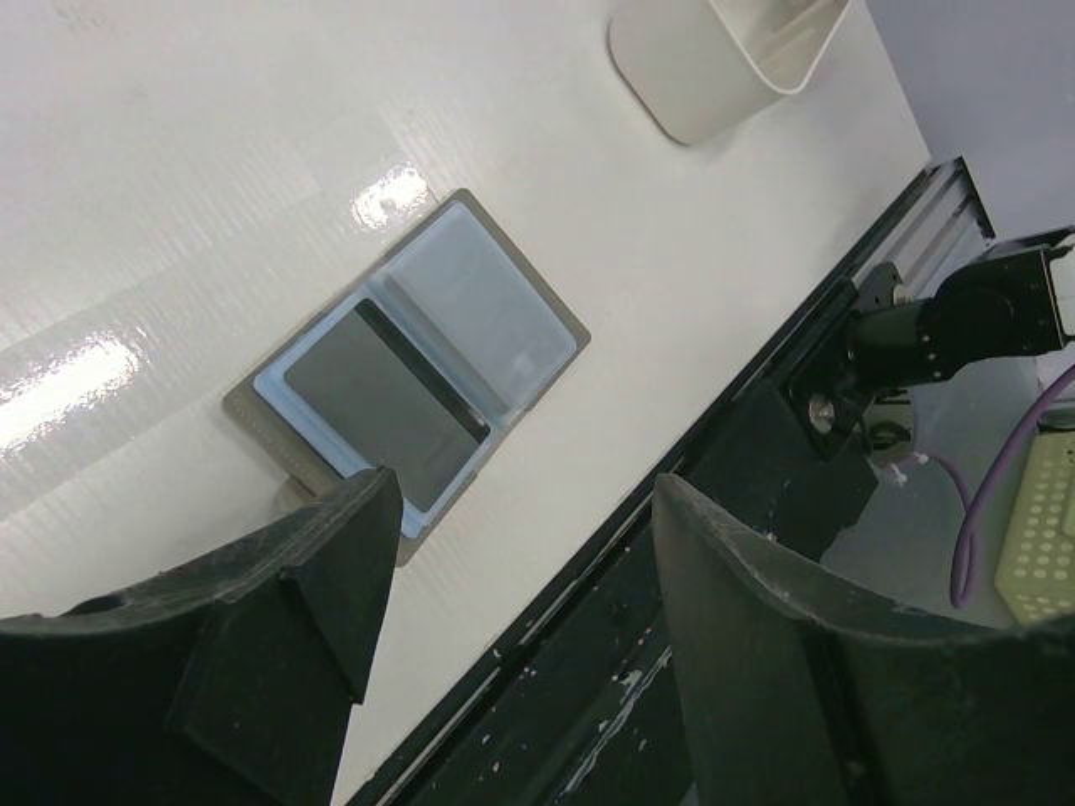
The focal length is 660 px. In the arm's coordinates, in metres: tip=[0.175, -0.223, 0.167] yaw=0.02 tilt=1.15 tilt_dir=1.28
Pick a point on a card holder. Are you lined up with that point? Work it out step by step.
Card holder: at (479, 311)
Where the gripper would land, going straight down: (330, 495)
Error right in the image ~ 0.063 m
Error up in the image ~ 0.089 m
Image right, in the arm's axes = (cos(yaw), sin(yaw)) = (cos(0.02), sin(0.02)) = (1.000, 0.020)
Image up, in the arm's axes = (-sin(yaw), cos(yaw)) = (-0.020, 1.000)
Move = error right * image right + error up * image up = 0.063 * (1.000, 0.020) + 0.089 * (-0.020, 1.000) = (0.061, 0.090) m
New position = tip + move = (0.175, -0.223) + (0.061, 0.090) = (0.236, -0.133) m
Distance to move = sqrt(0.061**2 + 0.090**2) = 0.109 m
Lined up (within 0.02 m)? 0.109 >= 0.02, so no
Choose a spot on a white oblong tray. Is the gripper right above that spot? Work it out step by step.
White oblong tray: at (706, 76)
Where the gripper would land, going straight down: (330, 495)
Error right in the image ~ 0.190 m
Error up in the image ~ 0.246 m
Image right, in the arm's axes = (cos(yaw), sin(yaw)) = (cos(0.02), sin(0.02)) = (1.000, 0.020)
Image up, in the arm's axes = (-sin(yaw), cos(yaw)) = (-0.020, 1.000)
Move = error right * image right + error up * image up = 0.190 * (1.000, 0.020) + 0.246 * (-0.020, 1.000) = (0.185, 0.250) m
New position = tip + move = (0.175, -0.223) + (0.185, 0.250) = (0.360, 0.027) m
Distance to move = sqrt(0.185**2 + 0.250**2) = 0.311 m
Lined up (within 0.02 m)? 0.311 >= 0.02, so no
